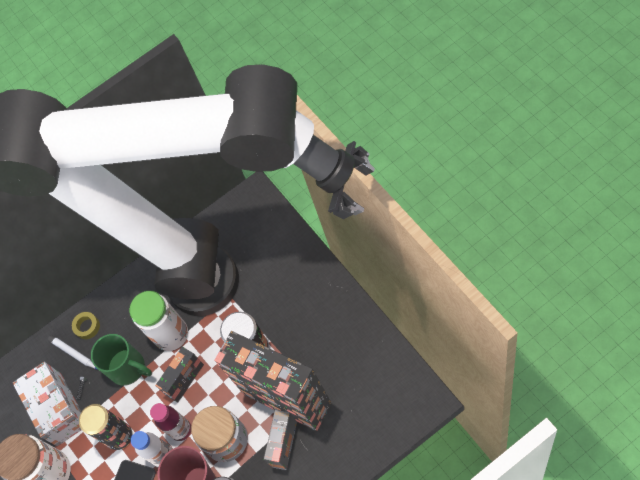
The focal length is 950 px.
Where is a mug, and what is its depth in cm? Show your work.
Location: (114, 356)
Edge pixels: (97, 340), (137, 379)
Size in pixels = sqrt((137 - 97)^2 + (379 - 340)^2) = 56 px
Real size ≈ 10.6 cm
Depth = focal length * real size / size in pixels = 950 * 10.6 / 56 = 179.8 cm
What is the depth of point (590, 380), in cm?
247.2
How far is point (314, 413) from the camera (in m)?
1.636
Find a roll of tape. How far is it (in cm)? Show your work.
Location: (81, 319)
Edge pixels: (76, 334), (94, 317)
Size in pixels = sqrt((94 - 76)^2 + (334 - 317)^2) = 25 px
Real size ≈ 4.7 cm
Depth = focal length * real size / size in pixels = 950 * 4.7 / 25 = 178.6 cm
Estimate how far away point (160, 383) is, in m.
1.709
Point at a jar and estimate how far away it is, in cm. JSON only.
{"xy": [31, 459], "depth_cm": 161.2}
